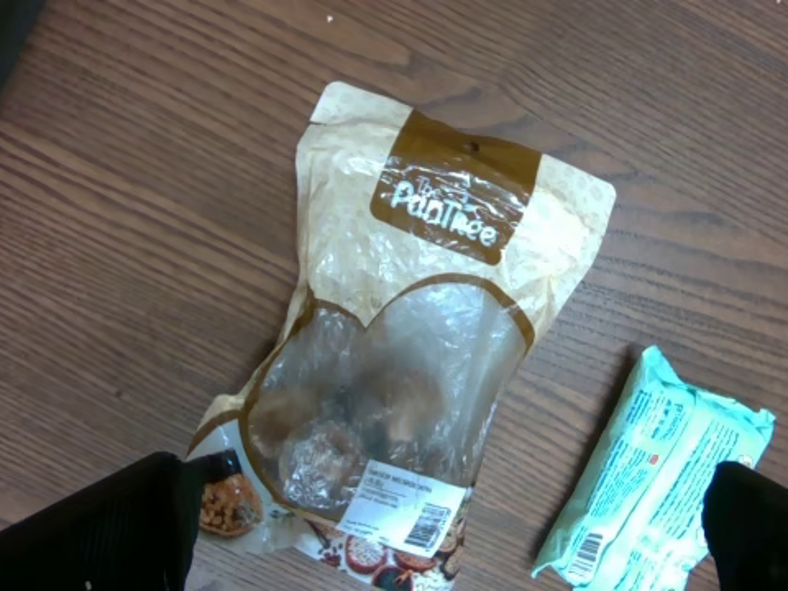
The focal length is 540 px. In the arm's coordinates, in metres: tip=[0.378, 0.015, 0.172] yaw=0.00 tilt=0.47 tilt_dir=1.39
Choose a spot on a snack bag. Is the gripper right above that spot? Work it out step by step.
Snack bag: at (453, 222)
Spot straight below the gripper: (414, 373)
Error right in the image ~ 0.018 m
Error up in the image ~ 0.070 m
Image right, in the arm's axes = (cos(yaw), sin(yaw)) = (cos(0.00), sin(0.00)) = (1.000, 0.000)
Image up, in the arm's axes = (-sin(yaw), cos(yaw)) = (0.000, 1.000)
Move = error right * image right + error up * image up = 0.018 * (1.000, 0.000) + 0.070 * (0.000, 1.000) = (0.018, 0.070) m
Target = tip + move = (0.378, 0.015) + (0.018, 0.070) = (0.396, 0.085) m
Length of the move = sqrt(0.018**2 + 0.070**2) = 0.072 m
Lined up (within 0.02 m)? 0.072 >= 0.02, so no
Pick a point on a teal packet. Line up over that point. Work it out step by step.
Teal packet: at (626, 544)
Spot straight below the gripper: (414, 373)
Error right in the image ~ 0.106 m
Error up in the image ~ -0.087 m
Image right, in the arm's axes = (cos(yaw), sin(yaw)) = (cos(0.00), sin(0.00)) = (1.000, 0.000)
Image up, in the arm's axes = (-sin(yaw), cos(yaw)) = (0.000, 1.000)
Move = error right * image right + error up * image up = 0.106 * (1.000, 0.000) + (-0.087) * (0.000, 1.000) = (0.106, -0.087) m
Target = tip + move = (0.378, 0.015) + (0.106, -0.087) = (0.484, -0.072) m
Length of the move = sqrt(0.106**2 + (-0.087)**2) = 0.137 m
Lined up already (within 0.02 m)? 0.137 >= 0.02, so no
